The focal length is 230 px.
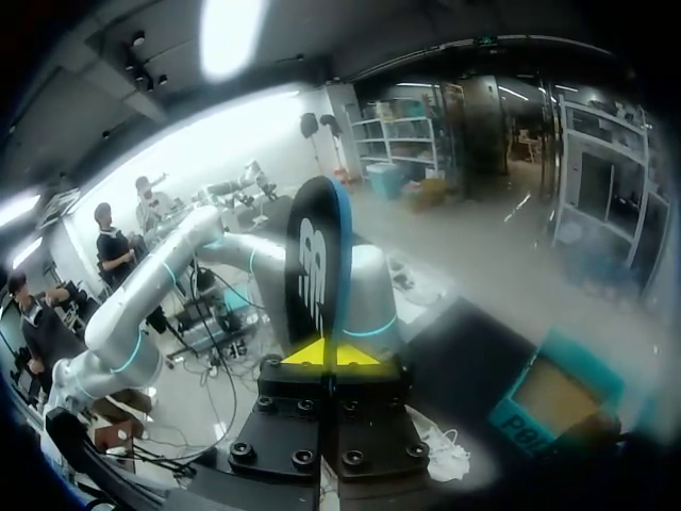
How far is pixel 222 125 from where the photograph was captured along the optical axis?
3.325 metres

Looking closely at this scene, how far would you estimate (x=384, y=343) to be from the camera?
1.112ft

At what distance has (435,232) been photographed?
269.0 cm

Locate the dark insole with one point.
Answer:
(317,265)

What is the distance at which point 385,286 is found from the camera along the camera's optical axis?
323mm

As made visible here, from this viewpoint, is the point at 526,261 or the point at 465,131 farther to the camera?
the point at 465,131

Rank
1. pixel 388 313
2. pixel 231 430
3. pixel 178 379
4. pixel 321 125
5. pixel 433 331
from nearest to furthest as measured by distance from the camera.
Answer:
pixel 388 313
pixel 433 331
pixel 231 430
pixel 178 379
pixel 321 125

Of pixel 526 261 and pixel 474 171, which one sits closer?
pixel 526 261

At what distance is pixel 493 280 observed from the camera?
1768 millimetres

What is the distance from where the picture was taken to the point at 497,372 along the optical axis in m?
0.492

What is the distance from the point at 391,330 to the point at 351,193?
15.257 feet

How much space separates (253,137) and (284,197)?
212.3 centimetres

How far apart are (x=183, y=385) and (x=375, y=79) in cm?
675.7

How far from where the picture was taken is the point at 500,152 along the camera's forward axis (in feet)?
12.199

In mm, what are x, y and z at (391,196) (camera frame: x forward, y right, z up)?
(3889, 1052, 1118)

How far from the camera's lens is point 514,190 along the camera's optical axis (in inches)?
125.60

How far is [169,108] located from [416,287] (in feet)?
15.690

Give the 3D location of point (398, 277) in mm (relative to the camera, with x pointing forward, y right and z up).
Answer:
(894, 268, -80)
